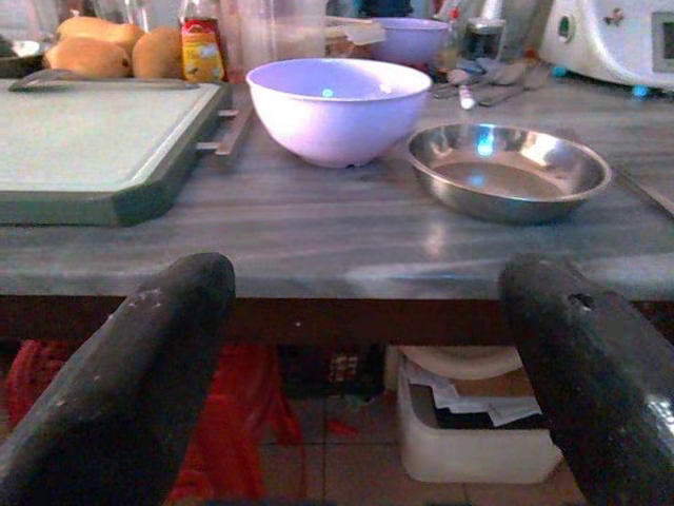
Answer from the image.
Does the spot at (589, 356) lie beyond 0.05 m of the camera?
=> Yep.
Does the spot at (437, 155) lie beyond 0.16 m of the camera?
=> Yep.
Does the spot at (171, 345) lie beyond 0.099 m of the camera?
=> Nope.
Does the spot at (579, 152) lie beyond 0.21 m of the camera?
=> Yep.
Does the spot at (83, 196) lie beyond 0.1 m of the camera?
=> Yep.
